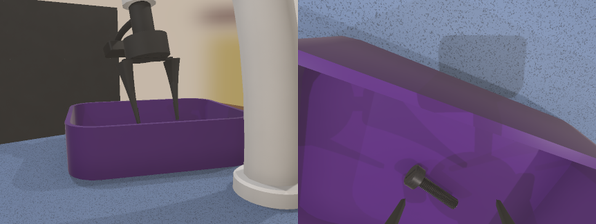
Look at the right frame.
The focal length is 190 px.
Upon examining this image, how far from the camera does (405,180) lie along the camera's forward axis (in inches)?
7.61

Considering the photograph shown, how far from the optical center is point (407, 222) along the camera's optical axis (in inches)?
9.48

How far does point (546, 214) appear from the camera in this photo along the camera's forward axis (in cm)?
21.2

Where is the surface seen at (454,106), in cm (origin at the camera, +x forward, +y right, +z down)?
(10.4, 0.4, -0.3)

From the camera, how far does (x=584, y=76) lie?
170 millimetres

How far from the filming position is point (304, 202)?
227 millimetres

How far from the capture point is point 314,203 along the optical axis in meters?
0.23

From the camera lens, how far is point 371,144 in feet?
0.64

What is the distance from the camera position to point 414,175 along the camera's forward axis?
0.19 meters

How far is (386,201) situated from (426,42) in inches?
7.16

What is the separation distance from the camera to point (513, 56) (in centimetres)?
16.4

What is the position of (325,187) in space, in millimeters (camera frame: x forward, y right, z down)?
(218, -136, 84)

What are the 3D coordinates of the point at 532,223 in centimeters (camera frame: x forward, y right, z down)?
(22.8, 10.5, 13.8)

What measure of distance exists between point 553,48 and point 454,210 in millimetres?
205

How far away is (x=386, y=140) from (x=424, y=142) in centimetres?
3.7
